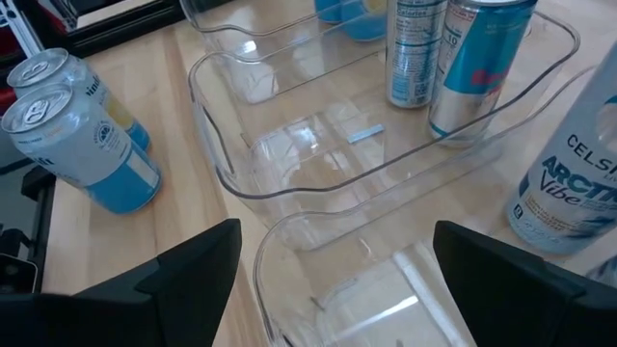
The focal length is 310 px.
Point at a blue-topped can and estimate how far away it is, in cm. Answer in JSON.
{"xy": [364, 15], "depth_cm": 39.8}
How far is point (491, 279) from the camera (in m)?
0.08
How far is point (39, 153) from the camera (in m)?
0.24
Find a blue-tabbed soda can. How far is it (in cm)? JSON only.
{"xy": [63, 130], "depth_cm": 23.6}
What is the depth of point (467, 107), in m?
0.25
